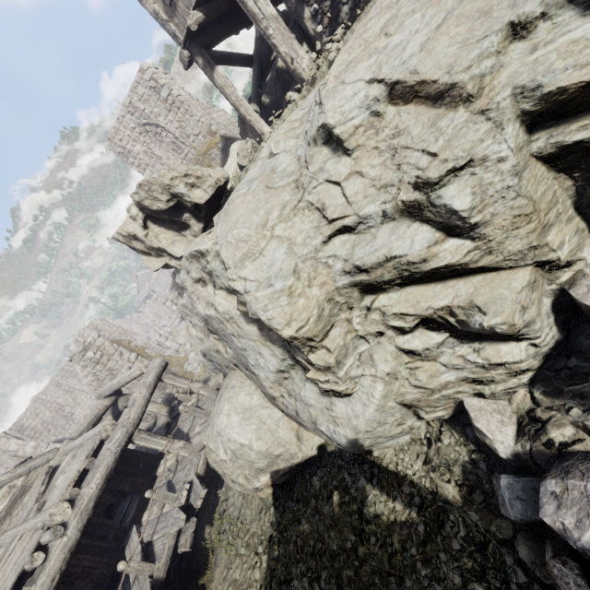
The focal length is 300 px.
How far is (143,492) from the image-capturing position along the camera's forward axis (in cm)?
978

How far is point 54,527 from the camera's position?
6.43 m

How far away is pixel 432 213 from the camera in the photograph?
155 inches

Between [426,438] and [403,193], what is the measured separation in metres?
4.58

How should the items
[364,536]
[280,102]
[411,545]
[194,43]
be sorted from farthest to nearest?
[280,102] > [194,43] > [364,536] > [411,545]

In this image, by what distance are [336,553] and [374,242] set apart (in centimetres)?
616

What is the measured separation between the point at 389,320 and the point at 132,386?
15892mm

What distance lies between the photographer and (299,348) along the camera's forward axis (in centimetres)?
523

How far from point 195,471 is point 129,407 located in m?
2.92

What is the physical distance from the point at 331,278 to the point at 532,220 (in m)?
2.75

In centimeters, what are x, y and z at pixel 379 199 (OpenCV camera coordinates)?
(123, -139, 430)

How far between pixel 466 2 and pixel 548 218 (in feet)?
9.30

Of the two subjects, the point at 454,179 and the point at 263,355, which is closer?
the point at 454,179

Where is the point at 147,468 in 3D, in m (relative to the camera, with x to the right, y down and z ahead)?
(-5.19, 6.10, 10.35)

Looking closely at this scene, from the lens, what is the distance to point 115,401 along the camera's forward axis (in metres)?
11.8

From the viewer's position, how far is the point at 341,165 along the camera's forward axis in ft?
15.4

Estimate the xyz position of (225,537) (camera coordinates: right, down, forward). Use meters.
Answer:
(-2.07, 7.23, 8.78)

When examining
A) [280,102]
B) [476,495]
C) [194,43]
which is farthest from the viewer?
[280,102]

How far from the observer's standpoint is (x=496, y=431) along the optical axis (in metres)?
4.45

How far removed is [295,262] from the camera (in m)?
5.07

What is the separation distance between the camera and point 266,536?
7.57 metres

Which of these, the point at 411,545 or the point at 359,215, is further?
the point at 411,545

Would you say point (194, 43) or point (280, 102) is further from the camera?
point (280, 102)
